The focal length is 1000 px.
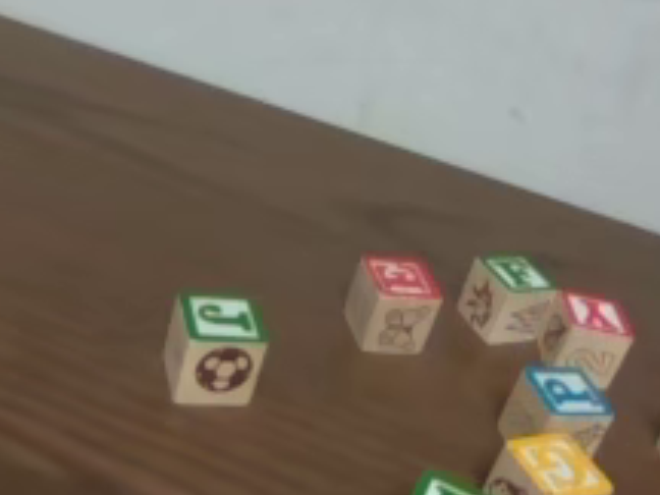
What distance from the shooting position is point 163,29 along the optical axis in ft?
2.057

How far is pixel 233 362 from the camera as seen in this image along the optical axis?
0.365 metres

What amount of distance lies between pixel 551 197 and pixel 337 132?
0.141m

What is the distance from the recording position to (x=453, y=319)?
18.64 inches

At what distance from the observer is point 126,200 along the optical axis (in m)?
0.484

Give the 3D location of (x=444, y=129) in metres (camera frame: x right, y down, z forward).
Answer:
(0.071, -0.073, 0.624)

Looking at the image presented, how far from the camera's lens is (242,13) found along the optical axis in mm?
614

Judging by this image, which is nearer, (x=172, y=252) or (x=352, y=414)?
(x=352, y=414)

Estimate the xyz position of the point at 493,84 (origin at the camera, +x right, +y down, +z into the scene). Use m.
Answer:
(0.099, -0.099, 0.605)

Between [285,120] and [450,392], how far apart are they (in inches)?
9.98

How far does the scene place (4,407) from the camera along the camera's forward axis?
0.344 m

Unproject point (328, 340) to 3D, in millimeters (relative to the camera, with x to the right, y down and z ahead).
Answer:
(-1, 40, 431)

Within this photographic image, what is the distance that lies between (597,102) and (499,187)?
0.253 ft

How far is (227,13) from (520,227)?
0.222m

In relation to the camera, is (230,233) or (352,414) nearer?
(352,414)

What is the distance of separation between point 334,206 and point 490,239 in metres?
0.089

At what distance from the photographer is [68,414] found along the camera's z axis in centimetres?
34.9

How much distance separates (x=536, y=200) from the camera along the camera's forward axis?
616 mm

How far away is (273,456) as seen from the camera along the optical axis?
35.9 cm

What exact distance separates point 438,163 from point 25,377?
0.336 meters
